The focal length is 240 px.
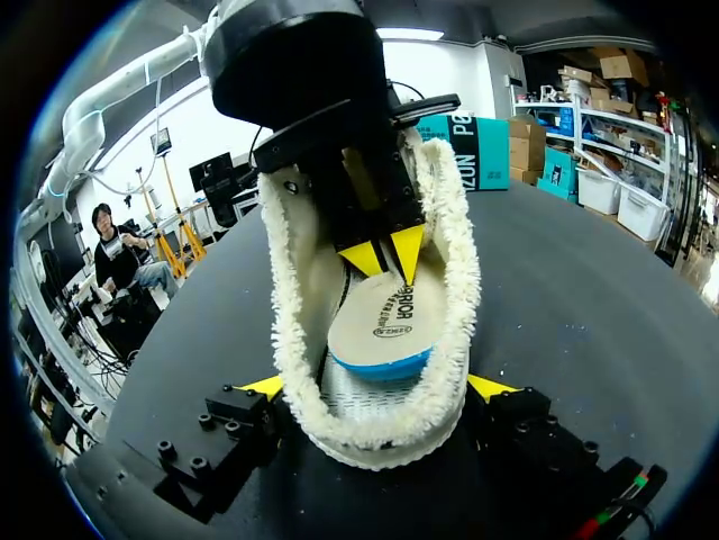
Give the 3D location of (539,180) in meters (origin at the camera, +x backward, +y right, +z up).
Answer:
(-1.253, 1.171, 0.753)

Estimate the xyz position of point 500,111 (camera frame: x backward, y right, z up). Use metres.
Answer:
(-2.577, 1.986, 2.762)

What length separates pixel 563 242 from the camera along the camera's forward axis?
0.678 feet

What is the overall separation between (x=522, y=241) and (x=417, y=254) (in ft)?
0.537

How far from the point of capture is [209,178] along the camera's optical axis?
6.942ft

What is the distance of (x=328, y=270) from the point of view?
13.1cm

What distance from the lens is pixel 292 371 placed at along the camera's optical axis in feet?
0.243

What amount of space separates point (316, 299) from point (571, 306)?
17.4 centimetres

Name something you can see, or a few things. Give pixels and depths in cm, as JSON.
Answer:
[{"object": "insole", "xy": [382, 321], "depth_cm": 10.6}]

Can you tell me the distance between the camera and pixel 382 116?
3.65 inches

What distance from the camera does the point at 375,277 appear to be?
141 mm

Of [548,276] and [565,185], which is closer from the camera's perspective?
[548,276]

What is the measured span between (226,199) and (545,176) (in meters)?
3.140

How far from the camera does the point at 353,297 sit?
0.127 metres

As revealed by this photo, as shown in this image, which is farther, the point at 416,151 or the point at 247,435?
the point at 416,151

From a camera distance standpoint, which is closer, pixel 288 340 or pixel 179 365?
pixel 288 340

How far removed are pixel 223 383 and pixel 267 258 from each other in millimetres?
172

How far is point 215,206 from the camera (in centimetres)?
221.3
